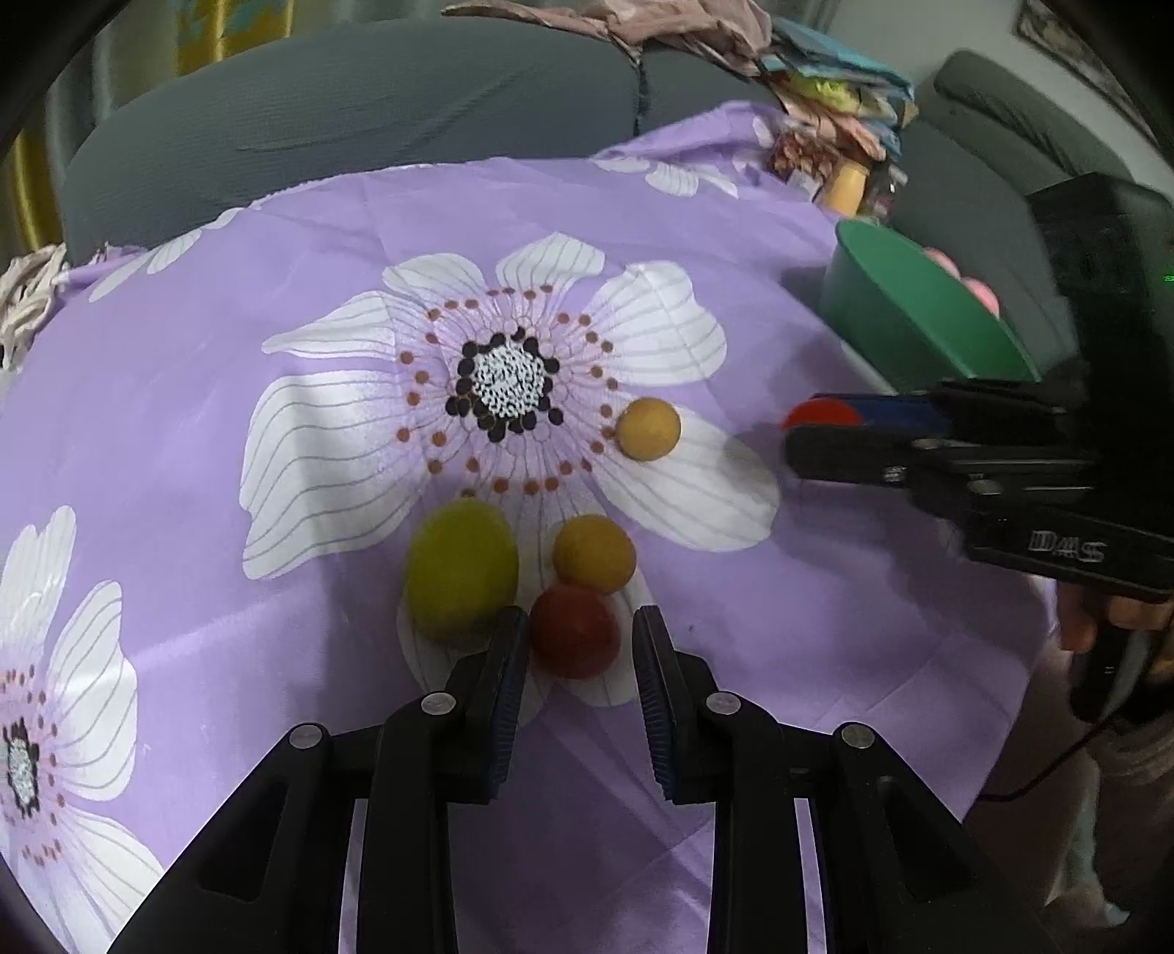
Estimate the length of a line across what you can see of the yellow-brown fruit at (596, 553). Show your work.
True size ~ 2.8 cm
Endpoints: (554, 541), (636, 564)
Size in pixels = sqrt((636 - 554)**2 + (564 - 541)**2) = 85 px
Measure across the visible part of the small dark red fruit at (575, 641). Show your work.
True size ~ 2.8 cm
Endpoints: (575, 584), (575, 679)
Size in pixels = 679 - 584 = 95 px
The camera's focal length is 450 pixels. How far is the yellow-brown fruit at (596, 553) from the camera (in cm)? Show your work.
Depth = focal length * true size / size in pixels = 450 * 2.8 / 85 = 14.8 cm
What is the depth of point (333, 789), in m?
0.06
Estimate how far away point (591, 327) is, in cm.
19.9
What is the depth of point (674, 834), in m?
0.10
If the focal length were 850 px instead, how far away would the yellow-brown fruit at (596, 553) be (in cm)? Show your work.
Depth = focal length * true size / size in pixels = 850 * 2.8 / 85 = 28.0 cm
